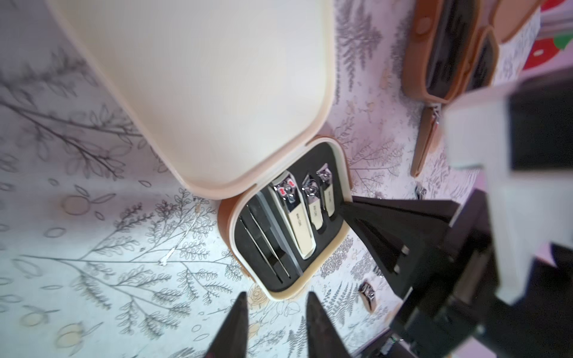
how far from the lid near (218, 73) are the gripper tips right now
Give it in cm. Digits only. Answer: 10.0
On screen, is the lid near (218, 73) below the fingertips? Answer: no
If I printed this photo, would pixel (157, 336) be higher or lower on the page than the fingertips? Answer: lower
